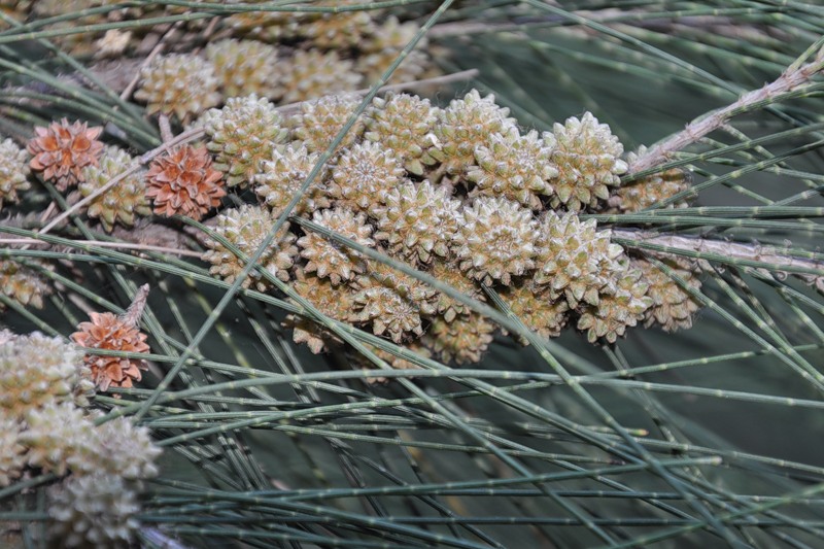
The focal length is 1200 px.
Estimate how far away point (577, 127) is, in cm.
16.7
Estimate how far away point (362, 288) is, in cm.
16.8
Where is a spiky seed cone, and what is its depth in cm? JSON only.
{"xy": [585, 163], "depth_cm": 16.5}
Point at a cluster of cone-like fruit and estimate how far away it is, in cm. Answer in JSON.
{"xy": [440, 218], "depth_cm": 16.3}
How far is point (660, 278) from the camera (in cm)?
17.5
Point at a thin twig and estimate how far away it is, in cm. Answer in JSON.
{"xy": [200, 131], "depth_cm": 17.7}
